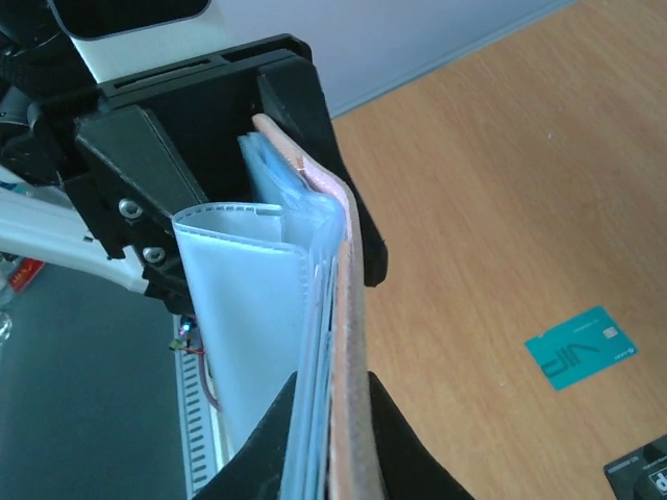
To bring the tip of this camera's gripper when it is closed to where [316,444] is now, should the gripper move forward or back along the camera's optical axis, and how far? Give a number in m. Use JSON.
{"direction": "back", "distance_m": 0.033}

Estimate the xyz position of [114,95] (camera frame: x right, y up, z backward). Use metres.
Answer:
(-0.068, 0.048, -0.127)

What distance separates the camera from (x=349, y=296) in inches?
3.40

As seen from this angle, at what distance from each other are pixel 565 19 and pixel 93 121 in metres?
0.70

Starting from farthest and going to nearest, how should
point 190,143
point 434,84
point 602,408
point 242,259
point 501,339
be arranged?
1. point 434,84
2. point 501,339
3. point 602,408
4. point 190,143
5. point 242,259

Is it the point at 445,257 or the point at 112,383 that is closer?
the point at 445,257

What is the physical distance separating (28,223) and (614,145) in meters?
0.63

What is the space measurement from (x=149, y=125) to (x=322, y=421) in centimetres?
9.7

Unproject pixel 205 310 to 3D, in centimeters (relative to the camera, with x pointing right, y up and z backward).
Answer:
(-3.5, -1.8, -11.5)

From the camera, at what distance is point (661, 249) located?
0.41 m

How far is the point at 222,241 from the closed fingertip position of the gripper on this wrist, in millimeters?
45

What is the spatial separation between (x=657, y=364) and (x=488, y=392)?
151 mm

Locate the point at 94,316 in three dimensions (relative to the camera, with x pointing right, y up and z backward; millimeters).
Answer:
(-371, -109, -638)

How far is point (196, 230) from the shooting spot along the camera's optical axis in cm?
10.3

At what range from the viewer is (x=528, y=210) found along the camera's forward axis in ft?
1.58

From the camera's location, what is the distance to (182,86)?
13.0 cm

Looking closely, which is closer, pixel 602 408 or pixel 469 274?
pixel 602 408

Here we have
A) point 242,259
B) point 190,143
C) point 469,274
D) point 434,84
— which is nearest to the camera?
point 242,259

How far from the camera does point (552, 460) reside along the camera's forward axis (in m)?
0.37

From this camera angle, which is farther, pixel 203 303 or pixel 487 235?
pixel 487 235

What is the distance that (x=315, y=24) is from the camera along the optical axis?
1.959 ft

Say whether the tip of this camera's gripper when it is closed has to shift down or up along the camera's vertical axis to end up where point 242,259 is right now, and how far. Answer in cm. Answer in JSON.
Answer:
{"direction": "up", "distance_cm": 3.1}

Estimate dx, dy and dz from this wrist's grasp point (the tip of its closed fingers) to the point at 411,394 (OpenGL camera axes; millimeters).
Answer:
(85, -122, -338)

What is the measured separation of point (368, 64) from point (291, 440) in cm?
69.7

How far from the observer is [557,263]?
0.44 metres

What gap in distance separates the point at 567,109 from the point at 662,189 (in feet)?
0.50

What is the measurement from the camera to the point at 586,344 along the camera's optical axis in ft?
1.31
